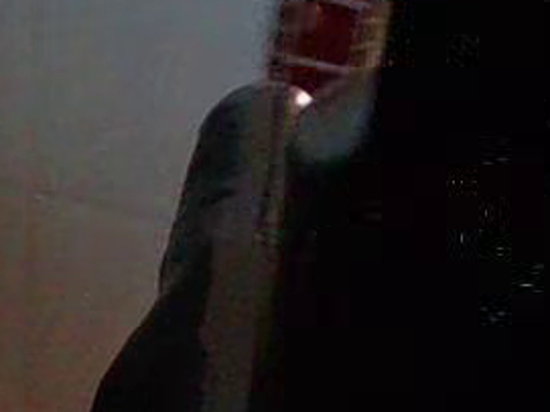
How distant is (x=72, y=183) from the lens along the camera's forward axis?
2.210 feet

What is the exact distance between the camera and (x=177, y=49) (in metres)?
0.596

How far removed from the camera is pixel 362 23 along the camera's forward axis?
56.0cm

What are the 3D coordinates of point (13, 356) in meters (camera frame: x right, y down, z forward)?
(-0.247, 0.141, 0.791)

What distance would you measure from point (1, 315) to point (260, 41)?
1.219 ft

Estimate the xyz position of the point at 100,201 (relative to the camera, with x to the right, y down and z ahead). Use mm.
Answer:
(-143, -4, 680)

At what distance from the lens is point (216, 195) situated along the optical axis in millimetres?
83

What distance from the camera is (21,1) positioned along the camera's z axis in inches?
23.40

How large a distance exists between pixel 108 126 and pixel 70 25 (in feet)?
0.276

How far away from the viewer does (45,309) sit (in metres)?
0.752

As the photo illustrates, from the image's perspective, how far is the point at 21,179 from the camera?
0.680 metres

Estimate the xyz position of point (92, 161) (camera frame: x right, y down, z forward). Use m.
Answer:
(-0.146, -0.036, 0.660)

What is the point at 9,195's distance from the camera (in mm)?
689

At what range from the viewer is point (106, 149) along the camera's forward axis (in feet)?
2.139
